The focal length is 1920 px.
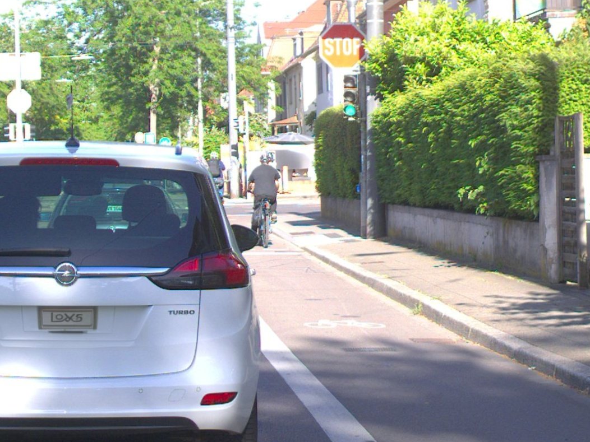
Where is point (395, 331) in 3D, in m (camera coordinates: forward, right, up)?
(18.00, 0.93, -1.03)

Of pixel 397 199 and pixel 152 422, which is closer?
pixel 152 422

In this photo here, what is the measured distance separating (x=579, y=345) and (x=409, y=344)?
186 cm

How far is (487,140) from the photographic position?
24924mm

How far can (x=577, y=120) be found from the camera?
21.1 meters

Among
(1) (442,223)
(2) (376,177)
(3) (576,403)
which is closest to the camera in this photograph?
(3) (576,403)

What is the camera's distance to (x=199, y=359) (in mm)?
8517

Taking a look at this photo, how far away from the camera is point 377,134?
127ft

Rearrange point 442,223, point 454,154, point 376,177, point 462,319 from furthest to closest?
1. point 376,177
2. point 442,223
3. point 454,154
4. point 462,319

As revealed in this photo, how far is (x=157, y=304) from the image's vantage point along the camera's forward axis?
8.44 metres

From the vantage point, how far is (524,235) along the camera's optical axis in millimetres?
23784

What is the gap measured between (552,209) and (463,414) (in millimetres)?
9904

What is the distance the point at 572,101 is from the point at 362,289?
12.6 feet

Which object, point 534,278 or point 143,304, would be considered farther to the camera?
point 534,278

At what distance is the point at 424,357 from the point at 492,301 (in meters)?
4.13

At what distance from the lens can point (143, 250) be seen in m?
8.50

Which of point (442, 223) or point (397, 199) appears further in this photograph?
point (397, 199)

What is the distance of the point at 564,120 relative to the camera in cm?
2116

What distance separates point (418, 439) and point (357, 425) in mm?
647

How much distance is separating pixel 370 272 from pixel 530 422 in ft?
49.6

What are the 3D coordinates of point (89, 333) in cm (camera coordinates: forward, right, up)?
(840, -90, -49)

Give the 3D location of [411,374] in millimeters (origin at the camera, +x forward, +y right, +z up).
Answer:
(14261, 868, -1130)

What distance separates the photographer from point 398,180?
34.4 meters
